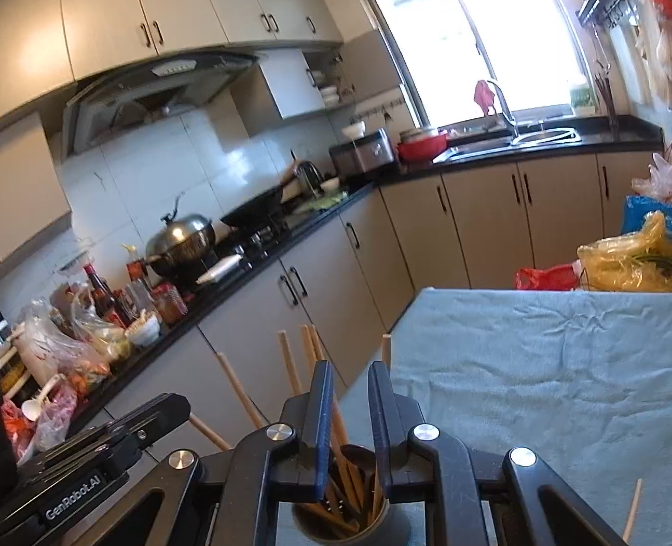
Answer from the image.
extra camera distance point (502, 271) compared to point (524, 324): 1.03 m
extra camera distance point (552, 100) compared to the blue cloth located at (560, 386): 1.01 m
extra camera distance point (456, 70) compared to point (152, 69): 0.77 m
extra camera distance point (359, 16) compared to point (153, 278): 0.46 m
